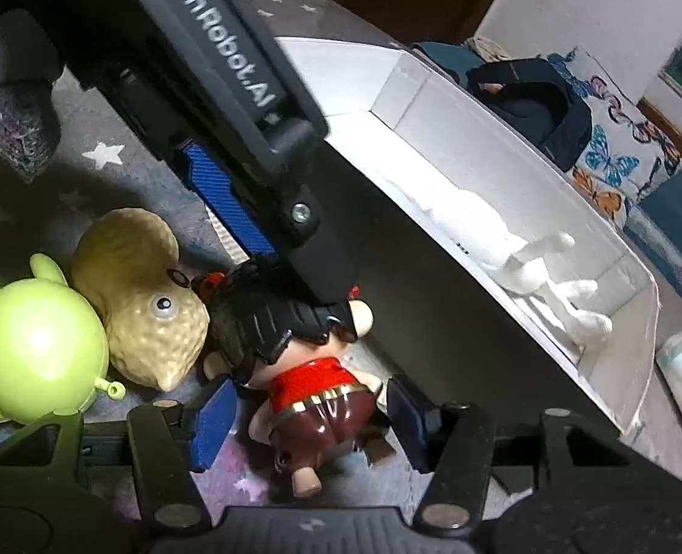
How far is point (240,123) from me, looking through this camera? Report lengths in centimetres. 8.1 cm or so.
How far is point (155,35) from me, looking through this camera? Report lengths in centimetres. 6.9 cm or so.
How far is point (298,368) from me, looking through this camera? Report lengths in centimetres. 14.2 cm or so.
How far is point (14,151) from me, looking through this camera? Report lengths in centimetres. 9.4 cm or so.
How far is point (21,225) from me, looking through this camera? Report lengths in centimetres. 17.1 cm or so.
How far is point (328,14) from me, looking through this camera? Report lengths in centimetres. 57.8 cm or so.
